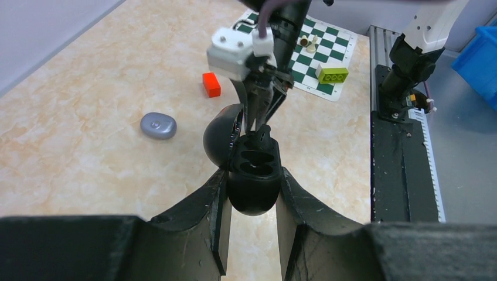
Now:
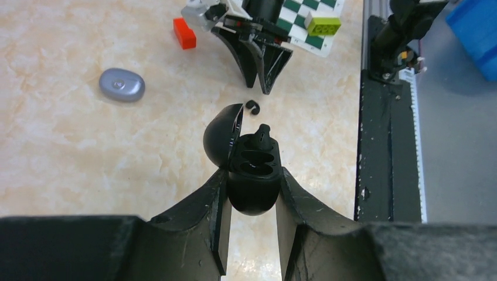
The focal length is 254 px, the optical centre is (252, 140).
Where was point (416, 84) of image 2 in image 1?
[428, 123]
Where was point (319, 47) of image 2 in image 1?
[330, 93]
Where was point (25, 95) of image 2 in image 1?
[83, 135]
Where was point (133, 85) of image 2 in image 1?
[167, 125]
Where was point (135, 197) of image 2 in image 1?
hidden
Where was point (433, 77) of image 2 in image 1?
[446, 117]
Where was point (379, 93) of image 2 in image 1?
[390, 131]
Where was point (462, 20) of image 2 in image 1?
[467, 65]
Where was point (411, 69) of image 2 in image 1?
[421, 109]
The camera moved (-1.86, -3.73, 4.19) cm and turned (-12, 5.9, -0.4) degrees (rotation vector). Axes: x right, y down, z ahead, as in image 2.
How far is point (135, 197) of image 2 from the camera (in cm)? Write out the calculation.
Same point in image 1: hidden, so can't triangulate
Depth by eye ~ 33.8 cm
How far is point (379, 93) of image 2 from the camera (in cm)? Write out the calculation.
Same point in image 1: (390, 131)
Lens distortion: small
With the camera's turn undone = (390, 131) rotated by (12, -5.9, 0.4) degrees = (361, 79)
Shift in x = 361 - 379 = -18 px
Pixels from centre = 361 - 252 = 109 px
Depth = (focal length * move right - pixels from centre * move ahead) / shift = (254 * (-1.86) - 109 * 4.19) / (-18) = (-472.44 - 456.71) / (-18) = -929.15 / (-18) = 51.6 cm
